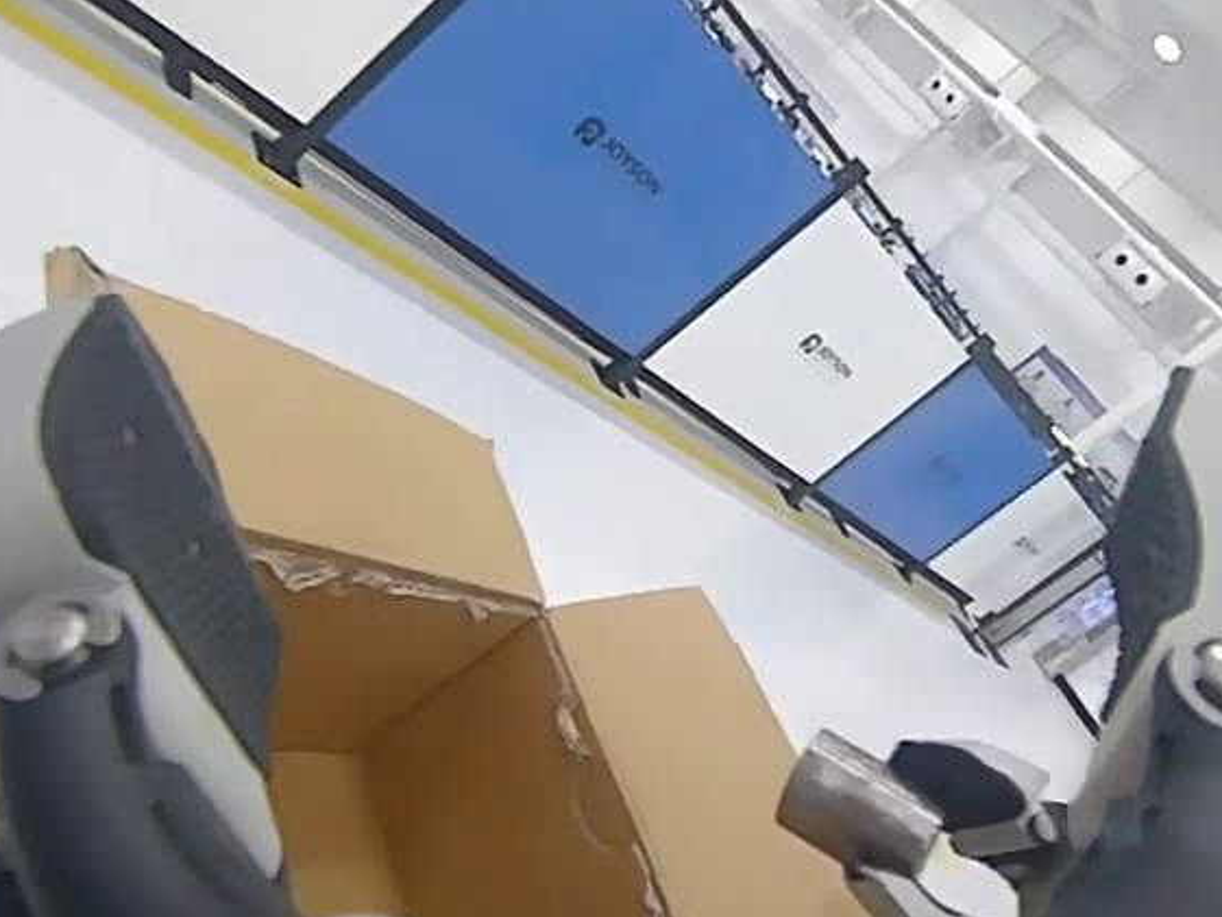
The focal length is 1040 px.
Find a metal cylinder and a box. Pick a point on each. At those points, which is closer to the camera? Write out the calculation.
Metal cylinder: at (839, 804), depth ~ 35.4 cm
Box: at (550, 787), depth ~ 56.3 cm
Compare the depths: 35.4 < 56.3
Closer: metal cylinder
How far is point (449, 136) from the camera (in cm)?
283.7
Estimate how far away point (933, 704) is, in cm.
466.9
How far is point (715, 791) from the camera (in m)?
0.58
